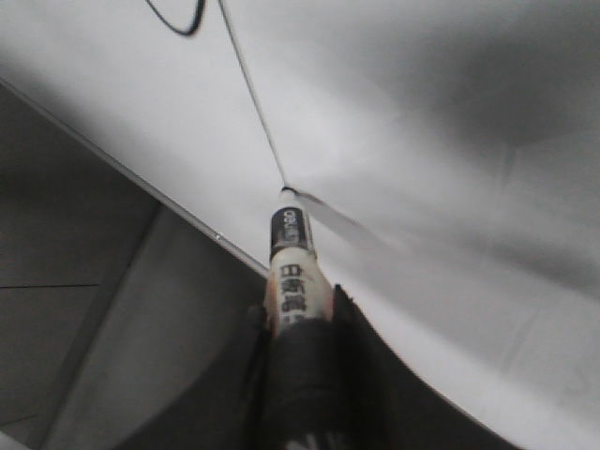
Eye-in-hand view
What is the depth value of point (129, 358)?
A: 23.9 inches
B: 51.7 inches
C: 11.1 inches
B
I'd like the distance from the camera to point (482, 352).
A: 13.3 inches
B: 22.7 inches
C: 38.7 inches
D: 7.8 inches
D
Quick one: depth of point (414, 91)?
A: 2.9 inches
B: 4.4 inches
B
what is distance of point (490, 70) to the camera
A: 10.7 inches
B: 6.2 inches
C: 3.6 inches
C
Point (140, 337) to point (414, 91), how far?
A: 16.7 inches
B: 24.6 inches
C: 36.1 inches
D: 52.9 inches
D
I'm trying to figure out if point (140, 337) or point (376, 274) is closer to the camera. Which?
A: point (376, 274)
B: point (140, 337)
A
